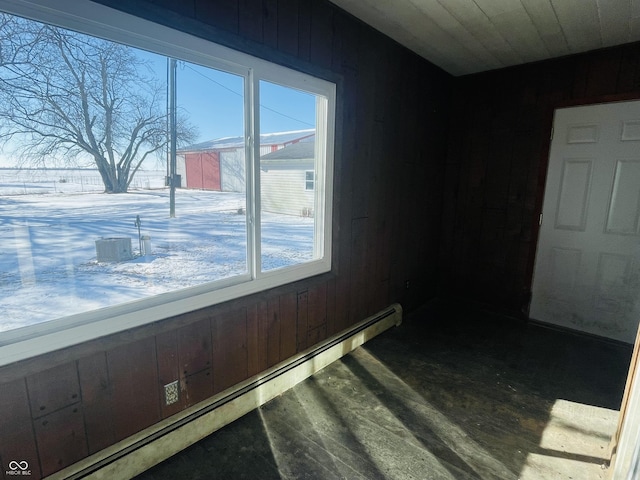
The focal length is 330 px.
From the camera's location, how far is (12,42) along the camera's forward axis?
3.69 ft

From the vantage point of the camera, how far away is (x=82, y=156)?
1326 millimetres

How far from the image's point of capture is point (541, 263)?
10.4 feet

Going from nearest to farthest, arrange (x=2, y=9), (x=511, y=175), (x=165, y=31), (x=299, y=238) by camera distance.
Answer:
(x=2, y=9), (x=165, y=31), (x=299, y=238), (x=511, y=175)

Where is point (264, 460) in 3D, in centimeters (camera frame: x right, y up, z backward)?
(-27, -107, -161)

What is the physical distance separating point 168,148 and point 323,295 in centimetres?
138

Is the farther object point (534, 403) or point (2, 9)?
point (534, 403)

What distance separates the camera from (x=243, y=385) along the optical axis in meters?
1.92

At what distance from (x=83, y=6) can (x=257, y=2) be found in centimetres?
83

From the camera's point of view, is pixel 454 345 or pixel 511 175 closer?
pixel 454 345

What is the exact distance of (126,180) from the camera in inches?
57.7

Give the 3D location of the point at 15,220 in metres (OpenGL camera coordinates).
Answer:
(-1.11, 0.07, -1.21)

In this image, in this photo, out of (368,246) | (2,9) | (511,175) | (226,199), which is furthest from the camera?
(511,175)

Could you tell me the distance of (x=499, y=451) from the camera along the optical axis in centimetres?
167

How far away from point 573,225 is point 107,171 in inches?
139

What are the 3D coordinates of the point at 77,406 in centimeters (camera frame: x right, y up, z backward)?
(-98, -67, -135)

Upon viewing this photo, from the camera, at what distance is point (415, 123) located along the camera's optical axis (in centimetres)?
308

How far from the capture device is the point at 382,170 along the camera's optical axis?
2.76m

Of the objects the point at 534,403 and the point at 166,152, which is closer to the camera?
the point at 166,152

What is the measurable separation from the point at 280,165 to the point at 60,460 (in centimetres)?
173

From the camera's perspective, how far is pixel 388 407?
200 cm

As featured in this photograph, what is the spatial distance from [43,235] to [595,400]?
10.1 ft

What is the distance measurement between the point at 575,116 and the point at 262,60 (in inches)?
108
